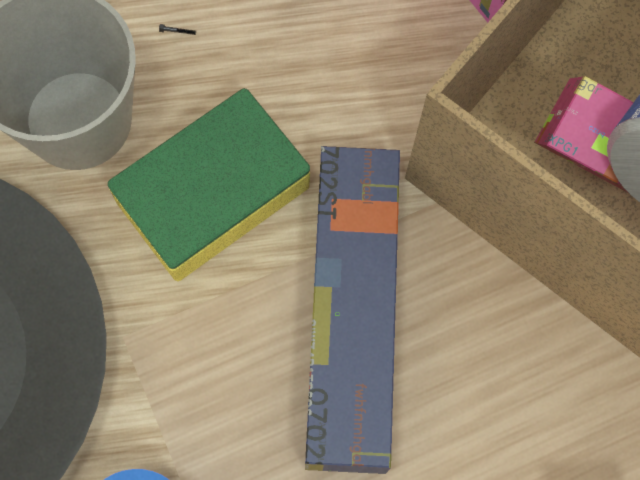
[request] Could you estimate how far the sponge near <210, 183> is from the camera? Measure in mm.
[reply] 612 millimetres or so.
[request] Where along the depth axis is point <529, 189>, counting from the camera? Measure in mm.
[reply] The depth is 542 millimetres.
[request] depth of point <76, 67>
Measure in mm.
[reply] 657 millimetres from the camera.
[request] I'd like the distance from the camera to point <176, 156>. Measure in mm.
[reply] It's roughly 617 millimetres from the lens.
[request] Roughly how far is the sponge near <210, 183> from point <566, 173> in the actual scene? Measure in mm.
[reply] Roughly 208 millimetres in a straight line.
